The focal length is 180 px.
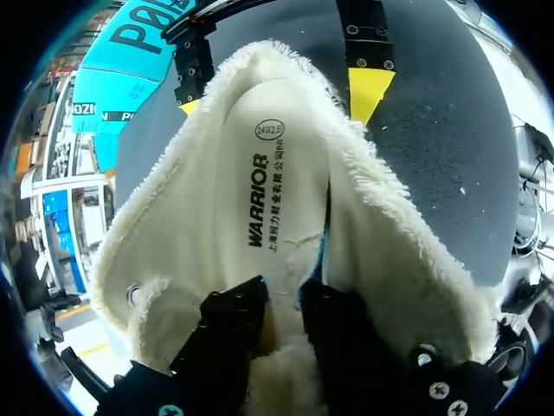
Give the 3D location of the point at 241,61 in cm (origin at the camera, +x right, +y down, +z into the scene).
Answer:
(-2.1, -7.7, 6.7)

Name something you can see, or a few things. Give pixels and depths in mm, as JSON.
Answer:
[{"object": "insole", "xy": [269, 173], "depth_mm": 94}]

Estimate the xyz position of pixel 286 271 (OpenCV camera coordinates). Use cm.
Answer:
(0.2, 3.2, 9.9)

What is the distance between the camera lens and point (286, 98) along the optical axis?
0.081 metres

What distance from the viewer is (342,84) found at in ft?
0.287

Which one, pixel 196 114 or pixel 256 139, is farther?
pixel 256 139

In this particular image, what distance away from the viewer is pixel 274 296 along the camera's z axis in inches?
4.00

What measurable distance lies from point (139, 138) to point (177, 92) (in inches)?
9.07

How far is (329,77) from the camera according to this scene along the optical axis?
0.295 feet

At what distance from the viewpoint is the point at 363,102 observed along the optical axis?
0.061 metres

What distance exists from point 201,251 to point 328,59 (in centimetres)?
14.8

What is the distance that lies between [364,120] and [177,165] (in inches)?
3.38

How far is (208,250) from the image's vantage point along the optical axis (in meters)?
0.103

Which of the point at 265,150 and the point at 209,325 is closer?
the point at 209,325

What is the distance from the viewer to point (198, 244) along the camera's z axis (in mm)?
97

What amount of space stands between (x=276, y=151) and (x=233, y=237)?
0.055m

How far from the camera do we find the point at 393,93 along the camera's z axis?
0.074 meters
